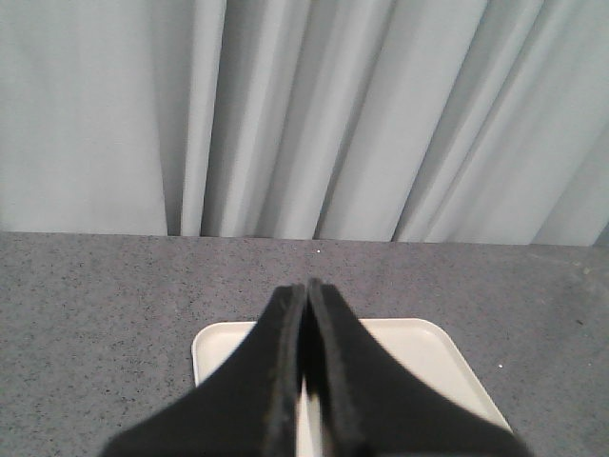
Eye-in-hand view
### So how far away from us is pixel column 162, row 221 in this picture? Answer in a sentence.
The estimated depth of pixel column 162, row 221 from the camera is 61.9 cm.

### So how far away from us is pixel column 76, row 289 in this picture? Answer in a sentence.
The estimated depth of pixel column 76, row 289 from the camera is 50.3 cm.

### So how far away from us is pixel column 419, row 360 in this picture? Answer in a sentence.
The estimated depth of pixel column 419, row 360 from the camera is 53.5 cm.

